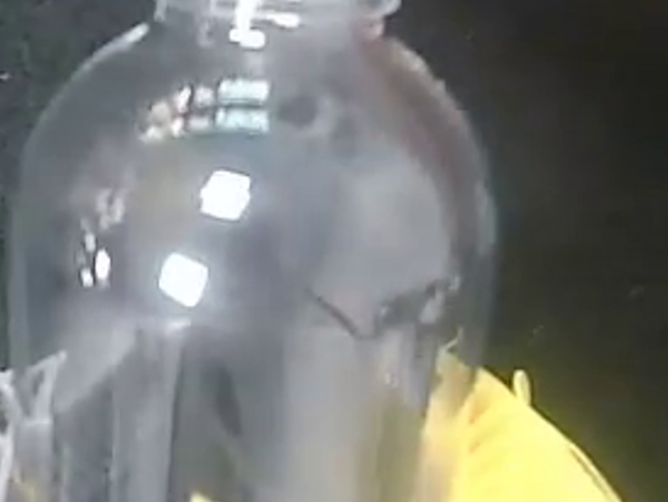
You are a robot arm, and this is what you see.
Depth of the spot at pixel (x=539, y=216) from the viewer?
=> approx. 15.6 centimeters
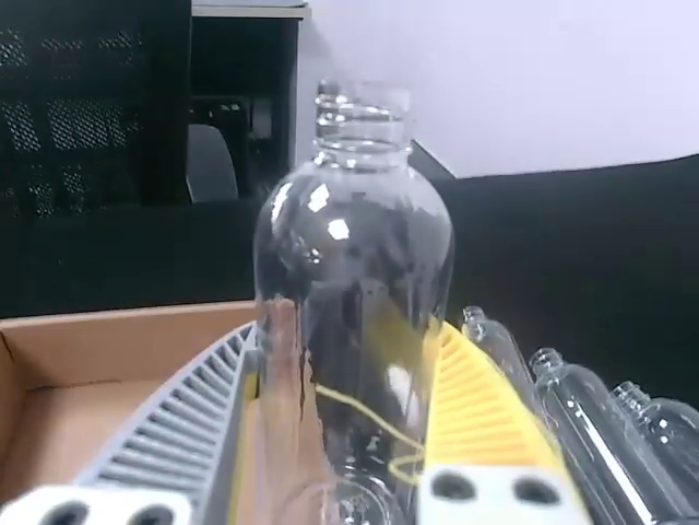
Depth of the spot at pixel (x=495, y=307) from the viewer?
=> approx. 40.7 centimeters
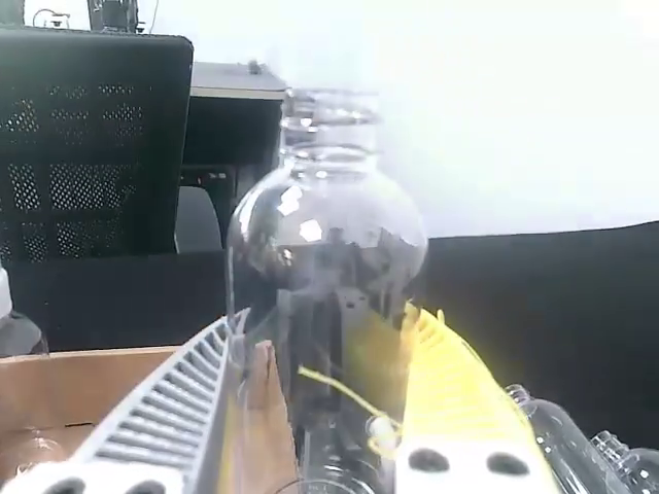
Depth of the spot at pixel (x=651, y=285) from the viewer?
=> approx. 54.4 centimeters
